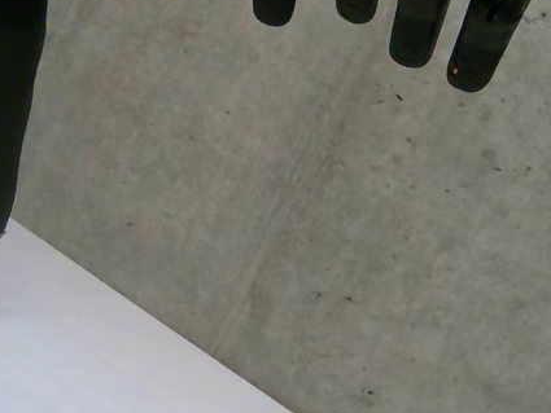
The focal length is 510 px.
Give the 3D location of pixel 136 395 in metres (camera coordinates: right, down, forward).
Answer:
(-0.144, 0.196, 0.522)

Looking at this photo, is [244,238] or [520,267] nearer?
[520,267]

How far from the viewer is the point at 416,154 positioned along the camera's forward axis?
639 mm

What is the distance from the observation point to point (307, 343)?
2.200ft

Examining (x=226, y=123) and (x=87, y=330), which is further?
(x=226, y=123)

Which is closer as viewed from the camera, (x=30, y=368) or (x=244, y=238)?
(x=30, y=368)

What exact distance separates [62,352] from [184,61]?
44.8cm

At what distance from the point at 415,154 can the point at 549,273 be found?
20.2 centimetres

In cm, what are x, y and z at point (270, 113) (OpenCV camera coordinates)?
(-0.8, -13.0, 71.0)

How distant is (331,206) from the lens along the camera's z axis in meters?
0.672

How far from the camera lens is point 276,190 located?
2.295 feet

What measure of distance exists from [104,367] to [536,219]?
509 millimetres

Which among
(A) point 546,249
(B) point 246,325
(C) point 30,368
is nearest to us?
(C) point 30,368

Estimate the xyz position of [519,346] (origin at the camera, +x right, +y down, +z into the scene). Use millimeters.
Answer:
(276, 159, 587)

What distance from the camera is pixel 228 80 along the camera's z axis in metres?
0.735

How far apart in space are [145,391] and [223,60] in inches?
18.17

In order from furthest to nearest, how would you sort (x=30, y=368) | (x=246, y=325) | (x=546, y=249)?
(x=246, y=325)
(x=546, y=249)
(x=30, y=368)

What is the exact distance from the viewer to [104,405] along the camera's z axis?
1.574 ft

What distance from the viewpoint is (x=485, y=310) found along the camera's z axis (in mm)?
601

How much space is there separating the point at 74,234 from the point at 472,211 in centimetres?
59.3

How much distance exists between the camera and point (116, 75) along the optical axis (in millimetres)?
804

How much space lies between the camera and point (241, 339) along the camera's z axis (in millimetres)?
703

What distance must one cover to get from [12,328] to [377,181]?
0.456 m
